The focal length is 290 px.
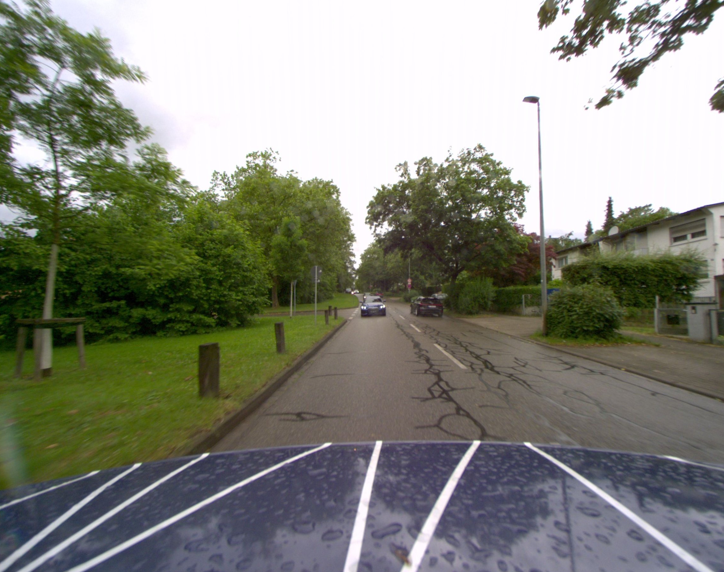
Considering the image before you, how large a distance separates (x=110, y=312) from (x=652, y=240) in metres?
31.2

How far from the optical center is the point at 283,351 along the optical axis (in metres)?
7.17

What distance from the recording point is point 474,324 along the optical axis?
51.0 ft

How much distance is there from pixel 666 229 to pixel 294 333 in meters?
24.8

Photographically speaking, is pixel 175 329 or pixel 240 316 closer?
pixel 175 329

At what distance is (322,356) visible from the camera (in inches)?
325

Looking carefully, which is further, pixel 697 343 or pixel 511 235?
pixel 511 235

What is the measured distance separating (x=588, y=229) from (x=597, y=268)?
7112 cm

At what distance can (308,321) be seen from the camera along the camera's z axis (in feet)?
59.3

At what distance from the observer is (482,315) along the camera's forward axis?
19108 millimetres

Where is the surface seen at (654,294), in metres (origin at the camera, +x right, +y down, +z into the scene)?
(13.87, 0.41, 12.82)

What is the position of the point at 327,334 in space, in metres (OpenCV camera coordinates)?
(-1.34, 1.93, 11.54)

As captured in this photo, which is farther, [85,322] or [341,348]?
[85,322]

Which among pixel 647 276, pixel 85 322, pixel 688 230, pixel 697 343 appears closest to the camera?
pixel 697 343

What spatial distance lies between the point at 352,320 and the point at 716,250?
71.1 feet

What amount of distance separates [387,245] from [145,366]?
2179 centimetres

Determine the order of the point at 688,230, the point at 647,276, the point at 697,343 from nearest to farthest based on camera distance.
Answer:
the point at 697,343
the point at 647,276
the point at 688,230

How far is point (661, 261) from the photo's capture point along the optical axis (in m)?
12.5

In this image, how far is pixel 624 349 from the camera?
814 centimetres

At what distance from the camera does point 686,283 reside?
1262cm

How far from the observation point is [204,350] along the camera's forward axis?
8822 millimetres

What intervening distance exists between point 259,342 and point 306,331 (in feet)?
8.16

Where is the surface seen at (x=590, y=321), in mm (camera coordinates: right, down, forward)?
(7119, 1088, 8517)
